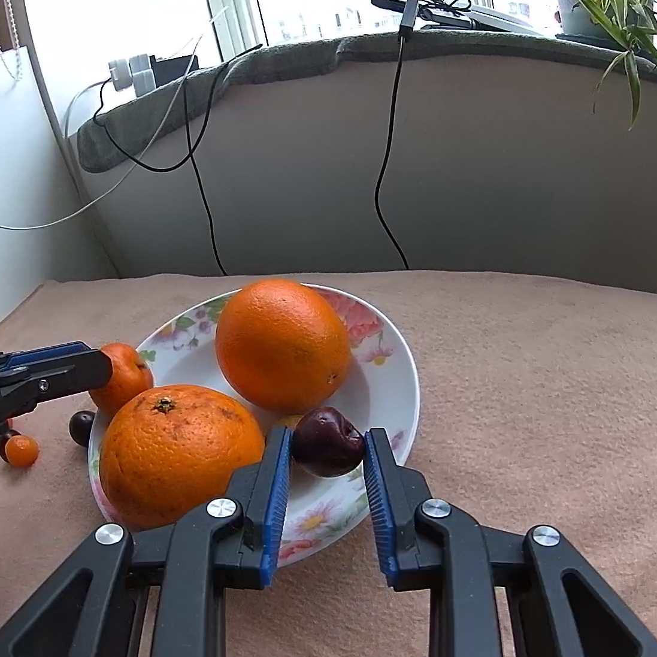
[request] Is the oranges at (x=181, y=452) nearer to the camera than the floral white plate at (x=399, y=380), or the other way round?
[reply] The oranges.
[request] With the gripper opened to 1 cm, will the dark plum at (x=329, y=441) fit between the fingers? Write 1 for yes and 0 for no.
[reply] 0
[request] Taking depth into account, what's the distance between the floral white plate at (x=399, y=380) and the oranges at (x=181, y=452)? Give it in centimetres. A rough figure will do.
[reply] 10 cm.
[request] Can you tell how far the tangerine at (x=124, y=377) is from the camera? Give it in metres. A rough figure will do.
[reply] 0.17 m.
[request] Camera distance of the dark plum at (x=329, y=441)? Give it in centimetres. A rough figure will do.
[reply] 11 cm.
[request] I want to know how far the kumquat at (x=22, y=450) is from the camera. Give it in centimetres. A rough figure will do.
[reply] 20 cm.
